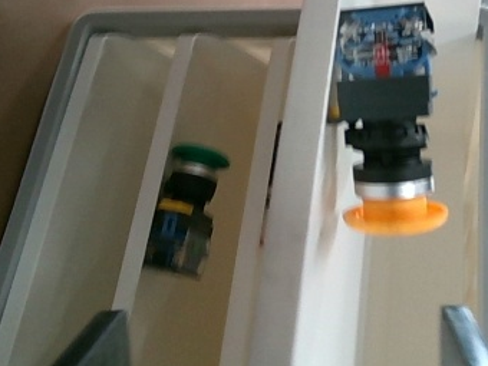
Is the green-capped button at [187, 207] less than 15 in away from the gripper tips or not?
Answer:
yep
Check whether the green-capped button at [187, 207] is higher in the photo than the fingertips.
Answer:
yep
